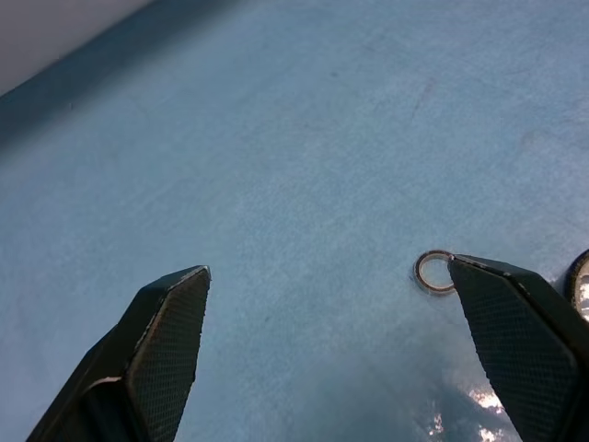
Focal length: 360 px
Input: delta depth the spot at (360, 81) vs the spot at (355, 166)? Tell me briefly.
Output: 31 millimetres farther.
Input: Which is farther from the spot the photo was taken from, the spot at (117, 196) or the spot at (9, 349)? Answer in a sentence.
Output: That's the spot at (117, 196).
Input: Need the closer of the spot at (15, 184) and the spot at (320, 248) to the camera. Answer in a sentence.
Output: The spot at (320, 248) is closest.
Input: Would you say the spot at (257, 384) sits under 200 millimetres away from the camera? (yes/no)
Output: yes
